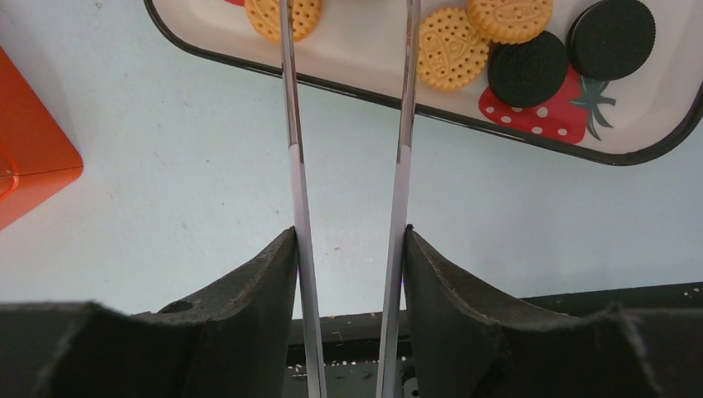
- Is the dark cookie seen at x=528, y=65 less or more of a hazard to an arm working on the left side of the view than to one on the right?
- less
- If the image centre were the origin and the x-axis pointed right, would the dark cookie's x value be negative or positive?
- positive
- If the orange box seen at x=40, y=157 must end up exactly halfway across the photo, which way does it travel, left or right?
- right
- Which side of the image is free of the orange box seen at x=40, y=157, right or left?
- right
